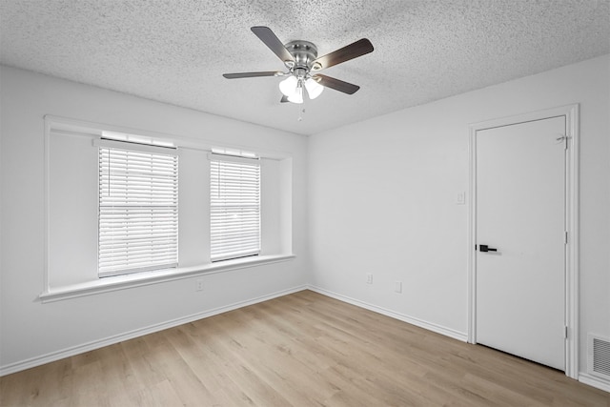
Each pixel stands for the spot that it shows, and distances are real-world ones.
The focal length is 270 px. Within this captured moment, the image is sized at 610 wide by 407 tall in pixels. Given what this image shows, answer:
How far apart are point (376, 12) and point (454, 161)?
1.92 meters

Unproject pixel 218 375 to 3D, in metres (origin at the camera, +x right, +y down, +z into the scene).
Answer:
(-0.73, 1.46, 2.29)

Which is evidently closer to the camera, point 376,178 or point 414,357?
point 414,357

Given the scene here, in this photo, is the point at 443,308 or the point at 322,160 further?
the point at 322,160

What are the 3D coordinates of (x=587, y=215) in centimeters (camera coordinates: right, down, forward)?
(231, 10, 221)

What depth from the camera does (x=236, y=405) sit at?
6.39ft

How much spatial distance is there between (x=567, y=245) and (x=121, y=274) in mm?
4433

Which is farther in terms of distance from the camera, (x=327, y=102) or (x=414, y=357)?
(x=327, y=102)

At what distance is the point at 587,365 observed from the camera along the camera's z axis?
217 cm

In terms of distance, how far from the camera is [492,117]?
2719mm

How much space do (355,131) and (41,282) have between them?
12.8 ft

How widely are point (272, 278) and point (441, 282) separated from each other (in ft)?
7.76

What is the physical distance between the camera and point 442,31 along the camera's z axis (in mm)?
1878

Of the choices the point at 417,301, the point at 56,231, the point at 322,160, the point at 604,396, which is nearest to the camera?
the point at 604,396

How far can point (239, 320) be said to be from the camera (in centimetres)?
337

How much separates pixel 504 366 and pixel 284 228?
3.23m

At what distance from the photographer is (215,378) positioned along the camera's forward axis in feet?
7.36

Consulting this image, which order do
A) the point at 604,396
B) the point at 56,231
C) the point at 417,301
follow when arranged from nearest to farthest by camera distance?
1. the point at 604,396
2. the point at 56,231
3. the point at 417,301

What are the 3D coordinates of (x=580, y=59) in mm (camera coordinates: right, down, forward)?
(2253, -1175, 2207)

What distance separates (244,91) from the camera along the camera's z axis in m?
2.85

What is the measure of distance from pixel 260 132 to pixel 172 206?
5.34 feet

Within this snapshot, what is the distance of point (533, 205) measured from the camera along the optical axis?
97.6 inches

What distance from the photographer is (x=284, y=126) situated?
4.12 meters
